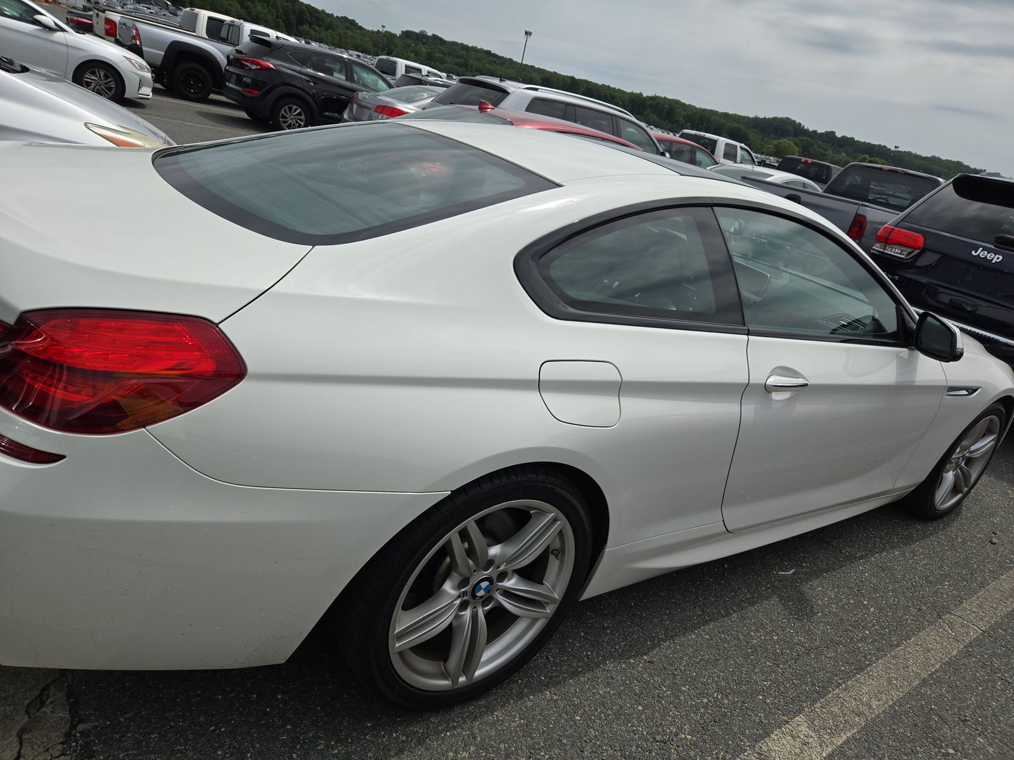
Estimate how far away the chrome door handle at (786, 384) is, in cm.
202.6
